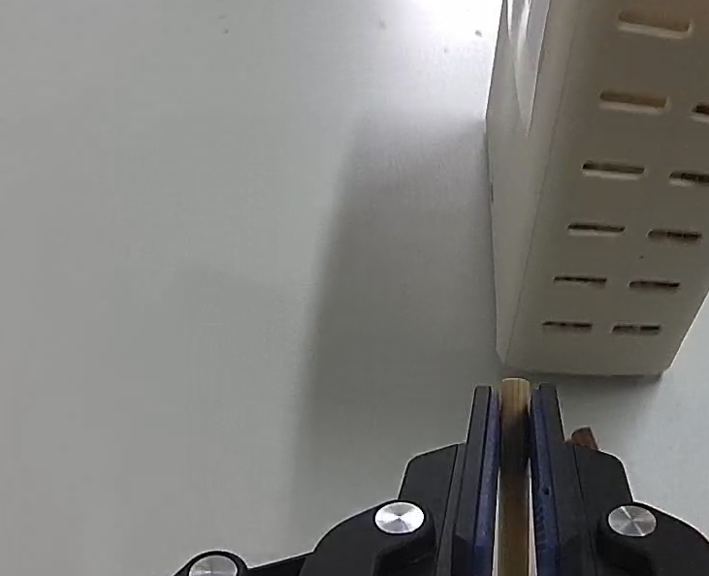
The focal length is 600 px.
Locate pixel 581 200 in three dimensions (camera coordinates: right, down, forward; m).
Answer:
(0.067, -0.026, 0.167)

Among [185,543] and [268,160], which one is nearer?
[185,543]

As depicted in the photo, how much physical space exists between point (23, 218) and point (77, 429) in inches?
6.14

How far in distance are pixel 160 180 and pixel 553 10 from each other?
0.247 meters

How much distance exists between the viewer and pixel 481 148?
0.341 metres

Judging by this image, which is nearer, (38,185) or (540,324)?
(540,324)

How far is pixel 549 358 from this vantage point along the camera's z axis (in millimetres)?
218

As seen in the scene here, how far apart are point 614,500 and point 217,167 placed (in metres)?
0.299

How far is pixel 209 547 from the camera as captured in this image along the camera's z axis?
0.186 metres

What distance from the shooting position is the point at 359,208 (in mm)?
305

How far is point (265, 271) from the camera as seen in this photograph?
0.275 metres

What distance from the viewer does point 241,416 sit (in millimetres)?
221

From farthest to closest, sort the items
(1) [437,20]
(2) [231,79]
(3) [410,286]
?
(1) [437,20] → (2) [231,79] → (3) [410,286]

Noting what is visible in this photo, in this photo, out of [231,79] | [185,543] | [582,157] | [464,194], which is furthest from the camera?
[231,79]

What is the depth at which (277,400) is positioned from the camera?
226 mm

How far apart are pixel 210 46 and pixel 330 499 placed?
390mm

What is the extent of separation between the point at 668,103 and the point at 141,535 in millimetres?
218

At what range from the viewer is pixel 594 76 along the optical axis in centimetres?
14.0

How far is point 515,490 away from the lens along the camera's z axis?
110 mm

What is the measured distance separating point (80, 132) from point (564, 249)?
337 millimetres

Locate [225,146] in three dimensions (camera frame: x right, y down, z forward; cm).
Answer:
(-8.1, -8.3, 34.9)

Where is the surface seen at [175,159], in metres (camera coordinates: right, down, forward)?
(-0.111, -0.074, 0.342)

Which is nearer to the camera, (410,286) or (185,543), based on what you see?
(185,543)
